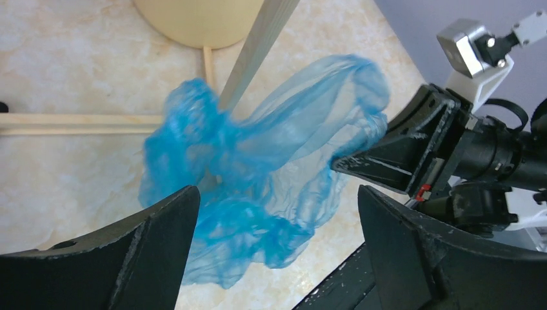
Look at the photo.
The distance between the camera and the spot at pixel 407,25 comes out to 0.72 m.
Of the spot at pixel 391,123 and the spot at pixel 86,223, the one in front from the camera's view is the spot at pixel 391,123.
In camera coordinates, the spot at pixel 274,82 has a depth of 0.51 m.
